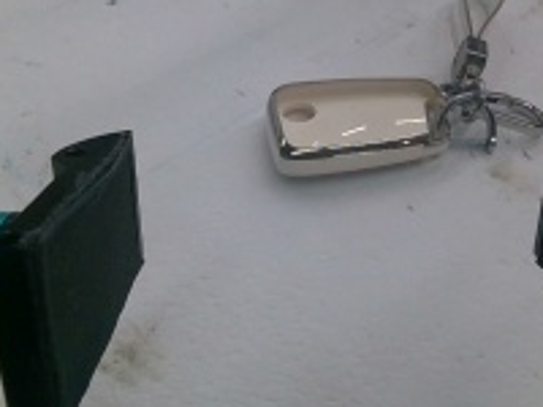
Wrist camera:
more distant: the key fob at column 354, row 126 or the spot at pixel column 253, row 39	the spot at pixel column 253, row 39
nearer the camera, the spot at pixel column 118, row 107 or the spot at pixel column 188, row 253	the spot at pixel column 188, row 253
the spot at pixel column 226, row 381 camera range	17 cm
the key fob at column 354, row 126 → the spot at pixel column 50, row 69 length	14 cm
